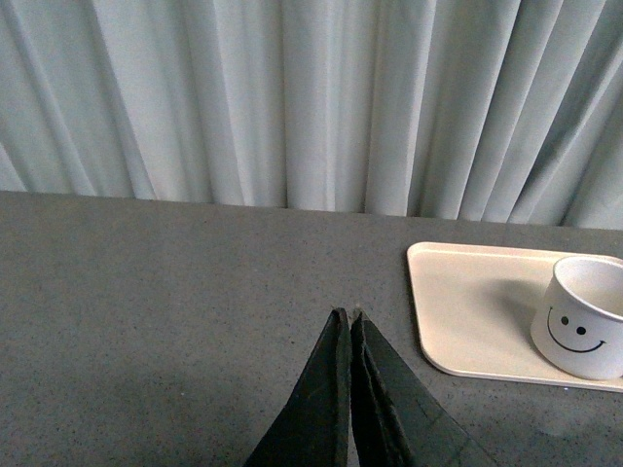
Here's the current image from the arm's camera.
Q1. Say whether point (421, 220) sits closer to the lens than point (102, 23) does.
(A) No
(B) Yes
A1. (A)

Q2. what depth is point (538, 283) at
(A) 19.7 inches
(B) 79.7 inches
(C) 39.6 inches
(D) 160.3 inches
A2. (A)

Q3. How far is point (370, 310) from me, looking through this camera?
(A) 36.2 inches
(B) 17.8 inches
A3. (B)

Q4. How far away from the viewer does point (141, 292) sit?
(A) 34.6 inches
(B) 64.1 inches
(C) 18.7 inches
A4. (C)

